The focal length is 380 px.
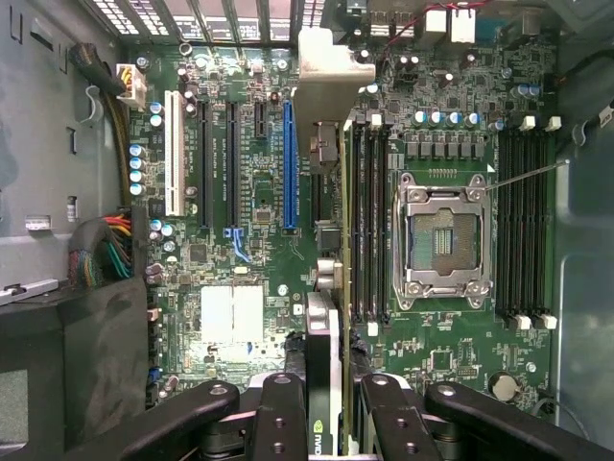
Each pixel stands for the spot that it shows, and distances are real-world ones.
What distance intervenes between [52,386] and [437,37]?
0.992 ft

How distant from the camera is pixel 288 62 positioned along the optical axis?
276mm

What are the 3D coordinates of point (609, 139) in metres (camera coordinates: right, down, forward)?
(0.201, -0.063, 0.248)

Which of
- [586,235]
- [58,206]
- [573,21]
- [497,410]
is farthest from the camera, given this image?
[586,235]

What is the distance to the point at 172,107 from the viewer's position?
0.260 metres

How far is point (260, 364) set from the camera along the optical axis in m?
0.281

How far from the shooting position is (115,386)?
0.207m

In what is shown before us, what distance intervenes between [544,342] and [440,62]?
23.2 cm

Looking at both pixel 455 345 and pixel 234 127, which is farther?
pixel 455 345

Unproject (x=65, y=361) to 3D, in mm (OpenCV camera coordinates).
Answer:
(-104, 55, 161)

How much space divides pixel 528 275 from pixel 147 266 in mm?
286

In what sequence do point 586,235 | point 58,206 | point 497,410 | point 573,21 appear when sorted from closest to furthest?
point 497,410
point 58,206
point 573,21
point 586,235

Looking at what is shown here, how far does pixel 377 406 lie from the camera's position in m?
0.091

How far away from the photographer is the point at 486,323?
0.958ft

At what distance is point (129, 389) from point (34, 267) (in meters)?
0.096

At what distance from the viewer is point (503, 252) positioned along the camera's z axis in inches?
11.29

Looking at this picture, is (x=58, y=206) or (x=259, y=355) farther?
(x=259, y=355)

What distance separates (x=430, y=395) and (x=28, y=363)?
152mm

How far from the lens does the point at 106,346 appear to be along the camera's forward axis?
7.74 inches

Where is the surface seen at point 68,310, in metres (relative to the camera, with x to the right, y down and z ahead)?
(-0.105, 0.034, 0.165)

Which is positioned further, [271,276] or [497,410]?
[271,276]

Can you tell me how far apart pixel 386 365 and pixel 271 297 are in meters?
0.102

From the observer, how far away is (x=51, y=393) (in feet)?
0.511
